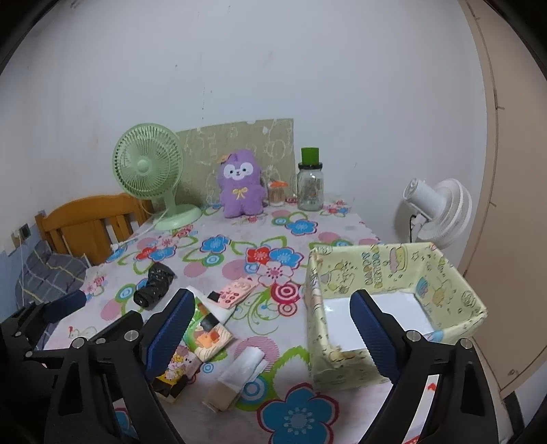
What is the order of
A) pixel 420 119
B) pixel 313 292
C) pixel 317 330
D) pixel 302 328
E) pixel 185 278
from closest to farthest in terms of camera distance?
1. pixel 317 330
2. pixel 313 292
3. pixel 302 328
4. pixel 185 278
5. pixel 420 119

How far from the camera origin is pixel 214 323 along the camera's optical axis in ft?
0.775

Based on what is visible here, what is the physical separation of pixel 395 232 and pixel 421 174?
0.287 metres

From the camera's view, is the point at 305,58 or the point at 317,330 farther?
the point at 305,58

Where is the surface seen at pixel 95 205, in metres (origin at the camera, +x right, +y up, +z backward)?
(-0.764, 0.126, -0.667)

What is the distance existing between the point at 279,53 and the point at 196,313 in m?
0.752

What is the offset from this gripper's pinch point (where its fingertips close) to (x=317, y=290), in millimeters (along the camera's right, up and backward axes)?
(43, -19, -68)

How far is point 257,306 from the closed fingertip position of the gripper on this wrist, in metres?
0.199

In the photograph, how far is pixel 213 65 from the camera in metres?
0.512

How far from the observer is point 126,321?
0.113 meters

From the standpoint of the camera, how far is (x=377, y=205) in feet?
2.515

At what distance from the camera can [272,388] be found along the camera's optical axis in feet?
0.630

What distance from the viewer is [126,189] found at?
19.12 inches

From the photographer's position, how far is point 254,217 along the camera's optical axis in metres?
0.613

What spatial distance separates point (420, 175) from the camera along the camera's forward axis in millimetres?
704

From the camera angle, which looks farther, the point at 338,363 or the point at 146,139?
the point at 146,139

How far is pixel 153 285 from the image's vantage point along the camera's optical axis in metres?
0.319

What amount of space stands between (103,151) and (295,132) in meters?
0.762

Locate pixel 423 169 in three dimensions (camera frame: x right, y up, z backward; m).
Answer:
(0.638, 0.271, -0.691)

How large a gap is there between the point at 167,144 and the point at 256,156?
1.021ft

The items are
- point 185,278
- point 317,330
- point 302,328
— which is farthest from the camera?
point 185,278

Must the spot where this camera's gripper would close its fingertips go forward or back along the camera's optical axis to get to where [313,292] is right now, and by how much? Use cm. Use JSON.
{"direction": "forward", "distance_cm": 6.9}

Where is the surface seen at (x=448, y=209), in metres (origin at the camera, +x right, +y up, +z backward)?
(0.605, 0.083, -0.532)

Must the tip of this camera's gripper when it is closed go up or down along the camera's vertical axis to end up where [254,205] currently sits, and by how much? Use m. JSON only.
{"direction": "up", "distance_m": 0.119}

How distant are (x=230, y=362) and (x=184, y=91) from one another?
0.760m

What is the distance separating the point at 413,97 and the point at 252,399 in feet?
3.257

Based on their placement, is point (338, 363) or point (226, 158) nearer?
point (338, 363)
